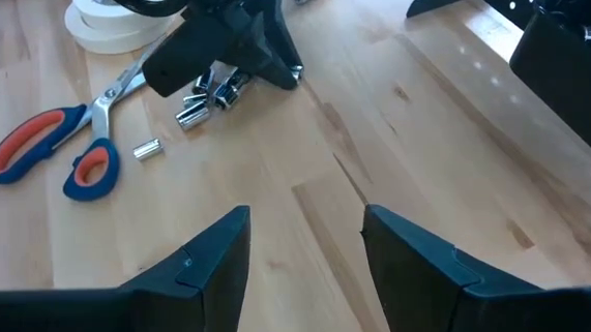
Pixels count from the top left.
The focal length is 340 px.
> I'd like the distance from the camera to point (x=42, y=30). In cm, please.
37.5 cm.
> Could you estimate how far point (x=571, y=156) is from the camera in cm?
26.5 cm.
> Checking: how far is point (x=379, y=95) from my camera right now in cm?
30.3 cm.
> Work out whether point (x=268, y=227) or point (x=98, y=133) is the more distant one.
Point (x=98, y=133).
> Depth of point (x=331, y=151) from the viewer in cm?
27.5 cm.
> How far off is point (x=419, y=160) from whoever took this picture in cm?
26.8 cm.
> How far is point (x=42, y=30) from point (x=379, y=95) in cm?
38.0 cm.
